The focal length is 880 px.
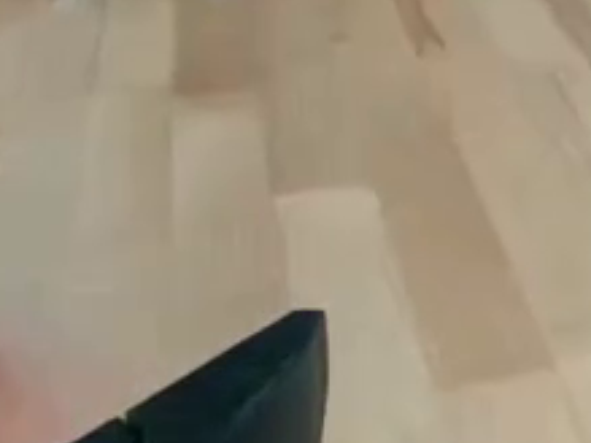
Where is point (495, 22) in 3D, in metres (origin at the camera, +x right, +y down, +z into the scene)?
(0.128, -0.126, 0.541)

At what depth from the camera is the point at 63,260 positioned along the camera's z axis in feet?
1.328

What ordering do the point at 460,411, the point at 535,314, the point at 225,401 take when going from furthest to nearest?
the point at 535,314
the point at 460,411
the point at 225,401

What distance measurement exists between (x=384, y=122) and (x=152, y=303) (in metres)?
0.163

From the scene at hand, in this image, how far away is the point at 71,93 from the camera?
518mm

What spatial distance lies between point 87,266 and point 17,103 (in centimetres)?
15.5

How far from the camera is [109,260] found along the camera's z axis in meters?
0.401

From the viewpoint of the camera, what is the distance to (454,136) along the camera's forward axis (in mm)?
450

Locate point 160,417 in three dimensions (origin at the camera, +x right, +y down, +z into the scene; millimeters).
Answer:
(-11, 17, 78)

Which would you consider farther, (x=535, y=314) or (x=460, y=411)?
(x=535, y=314)

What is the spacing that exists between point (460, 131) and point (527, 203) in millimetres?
68

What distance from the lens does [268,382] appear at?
84mm

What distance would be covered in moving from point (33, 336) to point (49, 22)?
11.19 inches

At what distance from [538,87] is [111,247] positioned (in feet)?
0.802

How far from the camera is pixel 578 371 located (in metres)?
0.324

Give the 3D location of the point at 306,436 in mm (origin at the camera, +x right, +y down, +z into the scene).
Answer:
(2, 23, 96)

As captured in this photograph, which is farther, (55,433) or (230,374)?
(55,433)

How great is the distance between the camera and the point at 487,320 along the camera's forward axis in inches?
13.72

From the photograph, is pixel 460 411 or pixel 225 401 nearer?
pixel 225 401

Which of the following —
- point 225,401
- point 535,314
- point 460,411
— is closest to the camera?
point 225,401

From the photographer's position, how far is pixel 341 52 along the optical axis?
0.525m

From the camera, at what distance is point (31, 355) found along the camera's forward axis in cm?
36.3

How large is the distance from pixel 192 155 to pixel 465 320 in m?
0.178
